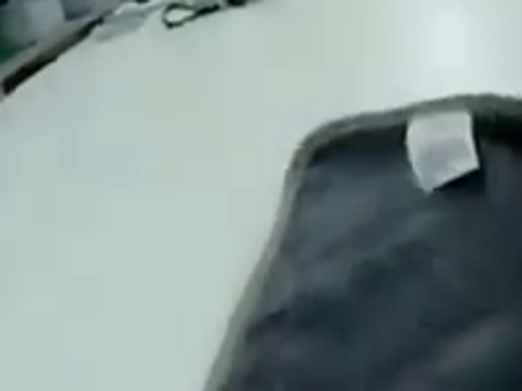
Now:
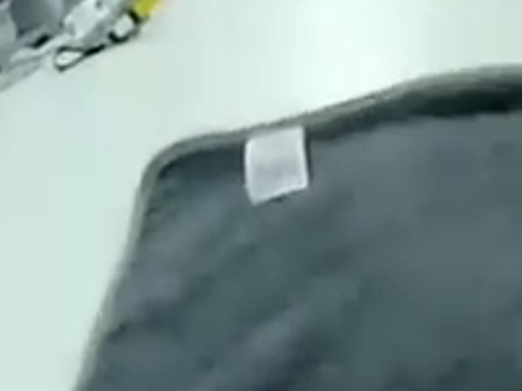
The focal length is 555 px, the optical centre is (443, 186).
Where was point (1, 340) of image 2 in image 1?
[101, 306]
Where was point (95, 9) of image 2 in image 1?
out of view
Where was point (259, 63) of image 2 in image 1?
[402, 42]
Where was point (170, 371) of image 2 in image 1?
[331, 374]
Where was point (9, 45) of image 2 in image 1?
out of view
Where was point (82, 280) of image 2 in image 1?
[206, 251]
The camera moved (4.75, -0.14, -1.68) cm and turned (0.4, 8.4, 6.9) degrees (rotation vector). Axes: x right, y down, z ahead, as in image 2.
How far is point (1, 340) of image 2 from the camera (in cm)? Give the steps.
Match in image 1: (101, 306)
Lens distortion: too large to triangulate
Depth ≈ 21.3 cm
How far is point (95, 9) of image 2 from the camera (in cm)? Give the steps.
Match in image 1: out of view, so can't triangulate
Depth ≈ 76.7 cm
